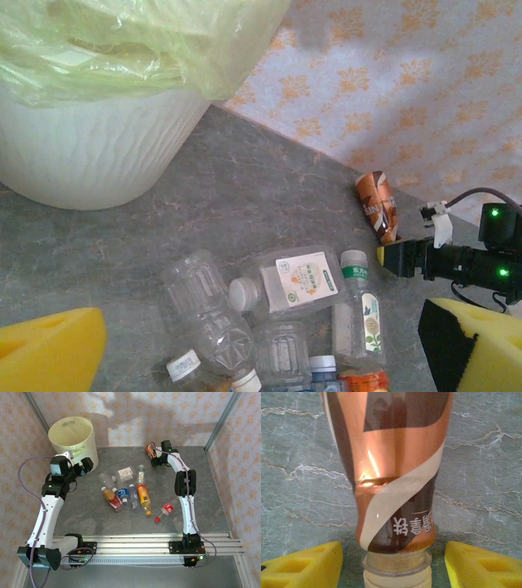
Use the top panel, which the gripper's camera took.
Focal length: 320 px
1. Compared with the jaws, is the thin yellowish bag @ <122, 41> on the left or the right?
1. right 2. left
2
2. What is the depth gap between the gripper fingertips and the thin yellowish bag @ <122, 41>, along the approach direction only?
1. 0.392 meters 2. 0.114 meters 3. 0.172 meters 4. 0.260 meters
2
